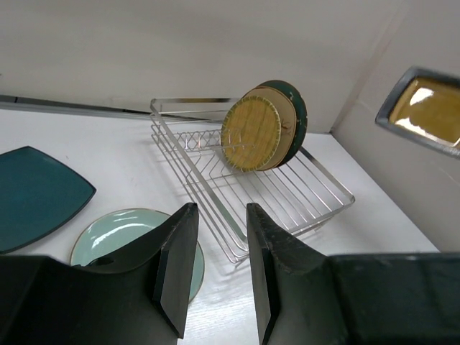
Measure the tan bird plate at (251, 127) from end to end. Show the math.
Real size ≈ 17.4 cm
Opposite edges: (250, 96), (250, 170)
Size in the image = 170 - 96 = 74 px
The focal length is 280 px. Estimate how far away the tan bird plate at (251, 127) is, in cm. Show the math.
Depth = focal length * real size / size in the image = 280 * 17.4 / 74 = 65.8 cm
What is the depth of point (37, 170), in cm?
48.3
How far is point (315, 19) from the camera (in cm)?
76.2
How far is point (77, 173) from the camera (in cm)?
50.6
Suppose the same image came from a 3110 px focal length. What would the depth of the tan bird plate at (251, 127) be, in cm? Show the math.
Depth = focal length * real size / size in the image = 3110 * 17.4 / 74 = 731.3 cm
